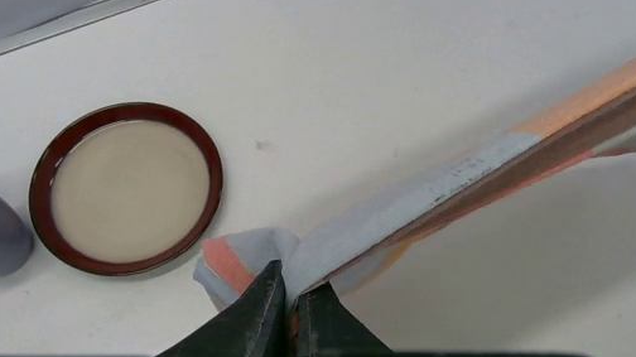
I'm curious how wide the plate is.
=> about 0.203 m
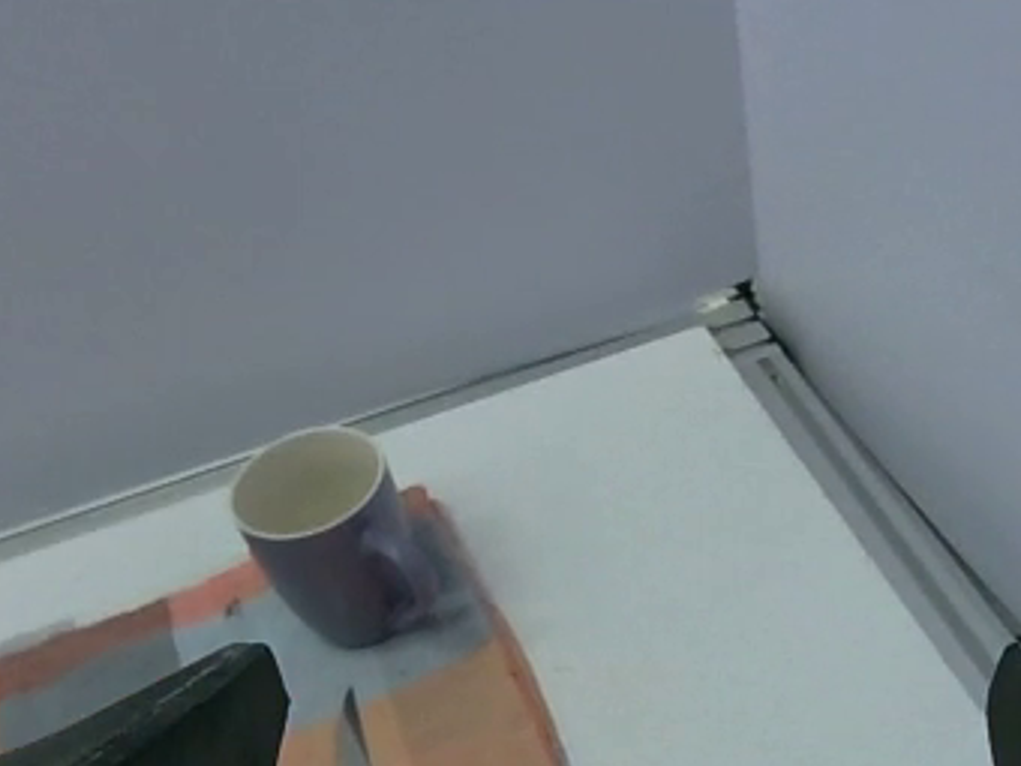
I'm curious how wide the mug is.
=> about 0.076 m
